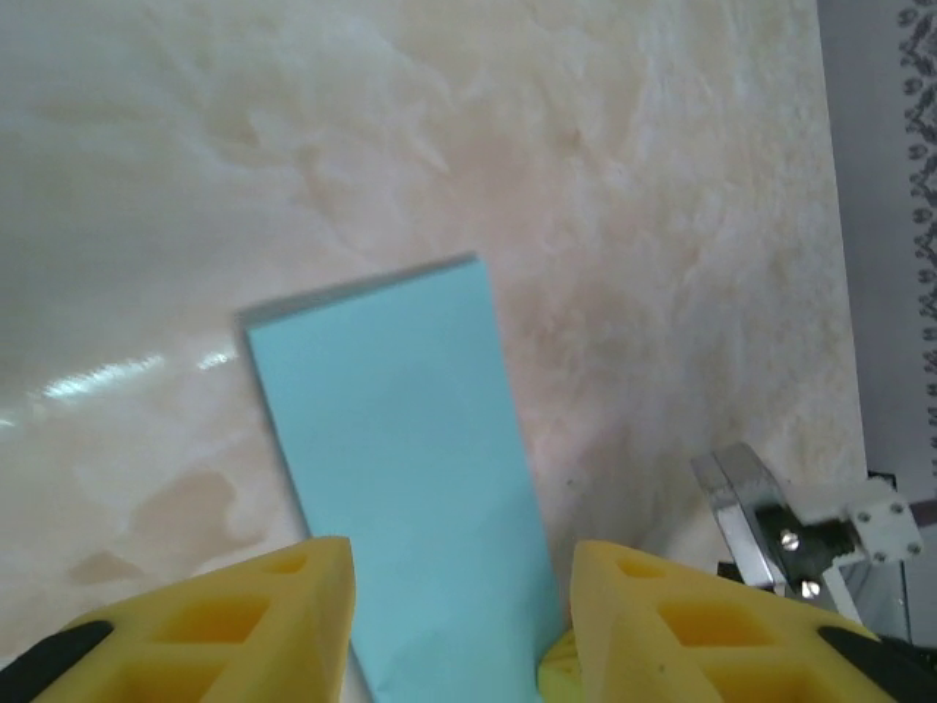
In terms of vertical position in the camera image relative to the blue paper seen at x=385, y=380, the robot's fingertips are further down.
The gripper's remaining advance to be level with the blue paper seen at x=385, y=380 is 96 millimetres.
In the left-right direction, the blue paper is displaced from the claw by 25 millimetres to the left.
